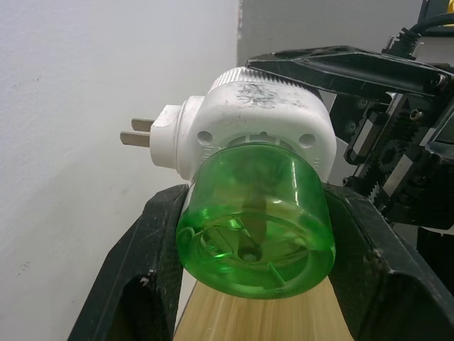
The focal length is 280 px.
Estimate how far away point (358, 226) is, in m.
0.066
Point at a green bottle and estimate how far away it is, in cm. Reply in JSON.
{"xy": [254, 232], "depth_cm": 7.1}
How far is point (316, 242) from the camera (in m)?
0.068
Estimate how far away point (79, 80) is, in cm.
17.6
